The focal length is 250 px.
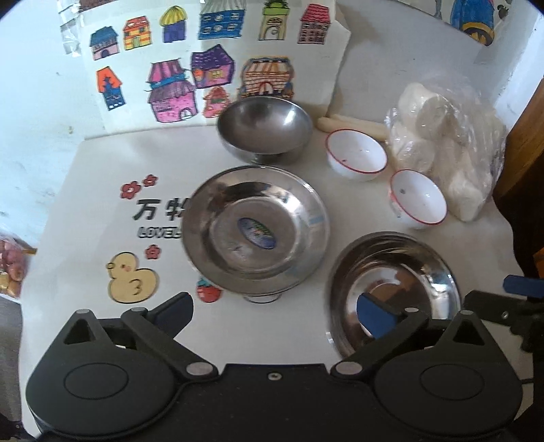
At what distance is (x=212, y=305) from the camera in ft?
0.80

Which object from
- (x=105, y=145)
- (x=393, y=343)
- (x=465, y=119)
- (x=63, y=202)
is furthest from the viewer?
(x=105, y=145)

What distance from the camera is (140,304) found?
9.32 inches

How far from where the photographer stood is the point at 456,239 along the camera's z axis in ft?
1.00

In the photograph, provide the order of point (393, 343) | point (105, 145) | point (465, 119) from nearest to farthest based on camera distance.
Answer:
point (393, 343), point (465, 119), point (105, 145)

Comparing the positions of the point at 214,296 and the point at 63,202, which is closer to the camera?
the point at 214,296

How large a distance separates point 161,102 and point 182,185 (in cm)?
15.0

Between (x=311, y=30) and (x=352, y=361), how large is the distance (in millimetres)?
356

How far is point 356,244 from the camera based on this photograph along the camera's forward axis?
25.5cm

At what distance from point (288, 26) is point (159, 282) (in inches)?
13.68

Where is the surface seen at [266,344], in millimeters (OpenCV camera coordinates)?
(-8, 107, 230)

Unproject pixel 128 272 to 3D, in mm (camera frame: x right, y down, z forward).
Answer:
(-166, 43, 252)

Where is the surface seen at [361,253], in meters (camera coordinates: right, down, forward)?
(0.089, 0.020, 0.253)

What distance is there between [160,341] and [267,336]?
0.592 feet

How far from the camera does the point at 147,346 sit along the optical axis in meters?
0.07

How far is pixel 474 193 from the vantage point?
0.865 feet

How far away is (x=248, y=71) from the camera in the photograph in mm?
304

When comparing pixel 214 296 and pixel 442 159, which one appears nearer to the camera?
pixel 214 296

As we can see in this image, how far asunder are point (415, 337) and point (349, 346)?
153 millimetres

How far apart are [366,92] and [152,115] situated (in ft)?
1.12

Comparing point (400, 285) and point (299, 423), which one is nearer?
point (299, 423)

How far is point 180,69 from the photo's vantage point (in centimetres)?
28.6

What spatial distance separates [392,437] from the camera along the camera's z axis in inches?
1.35
